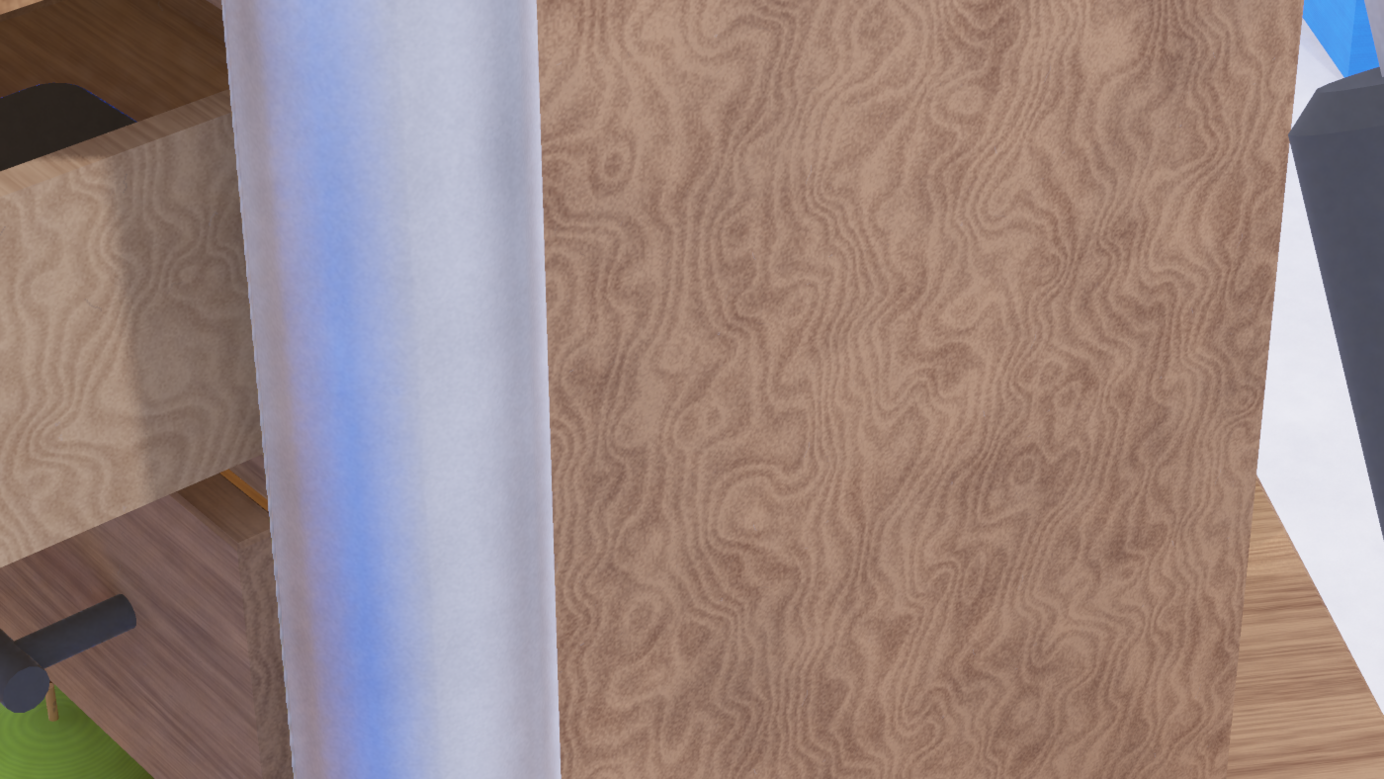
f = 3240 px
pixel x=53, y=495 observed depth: 0.603 metres
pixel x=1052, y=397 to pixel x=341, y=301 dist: 0.295 metres
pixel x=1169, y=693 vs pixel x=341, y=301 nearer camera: pixel x=341, y=301
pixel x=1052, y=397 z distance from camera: 0.750 metres
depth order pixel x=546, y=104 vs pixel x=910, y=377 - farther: pixel x=910, y=377
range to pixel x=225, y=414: 0.622 metres
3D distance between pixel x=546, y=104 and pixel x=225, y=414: 0.086 metres
